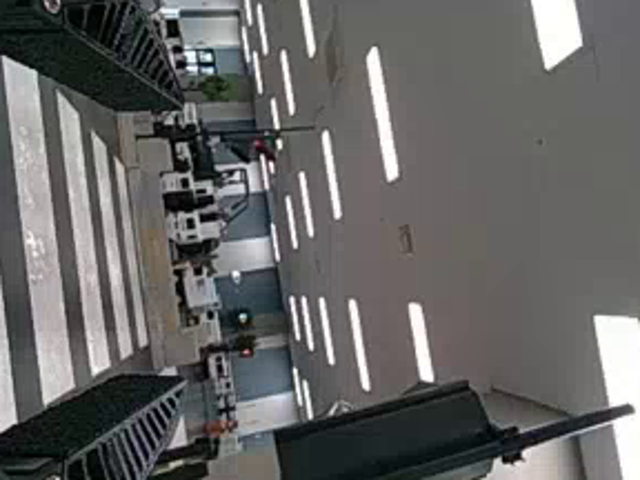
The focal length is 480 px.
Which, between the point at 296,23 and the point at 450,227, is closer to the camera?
the point at 450,227

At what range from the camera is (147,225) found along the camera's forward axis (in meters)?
6.922

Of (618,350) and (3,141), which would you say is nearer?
(618,350)

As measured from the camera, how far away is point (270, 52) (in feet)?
35.281

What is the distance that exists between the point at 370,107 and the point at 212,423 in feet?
33.600

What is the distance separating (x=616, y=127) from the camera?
185.8cm

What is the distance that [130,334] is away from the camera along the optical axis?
17.021ft

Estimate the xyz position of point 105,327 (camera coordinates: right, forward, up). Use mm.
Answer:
(-1842, 4332, -760)

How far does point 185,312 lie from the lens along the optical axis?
9355 mm

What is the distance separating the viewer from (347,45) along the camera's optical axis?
541.8 centimetres

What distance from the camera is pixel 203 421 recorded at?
1129.1 centimetres

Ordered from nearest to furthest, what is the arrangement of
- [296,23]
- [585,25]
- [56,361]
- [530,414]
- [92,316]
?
[585,25] → [530,414] → [56,361] → [92,316] → [296,23]

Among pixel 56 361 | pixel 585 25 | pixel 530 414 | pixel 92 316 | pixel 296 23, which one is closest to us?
pixel 585 25

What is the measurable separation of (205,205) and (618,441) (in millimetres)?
8727

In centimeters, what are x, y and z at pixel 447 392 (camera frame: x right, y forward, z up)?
(45.1, 166.3, -53.6)

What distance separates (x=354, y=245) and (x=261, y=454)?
3.731 meters

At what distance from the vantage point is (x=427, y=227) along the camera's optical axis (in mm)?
3910

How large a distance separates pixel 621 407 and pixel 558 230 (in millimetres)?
956

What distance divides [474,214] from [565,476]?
158.9 cm

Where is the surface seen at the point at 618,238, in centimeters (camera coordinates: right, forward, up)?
(126.1, 192.7, 0.5)

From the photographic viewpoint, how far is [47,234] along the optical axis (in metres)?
3.293

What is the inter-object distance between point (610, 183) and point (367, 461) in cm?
148.5
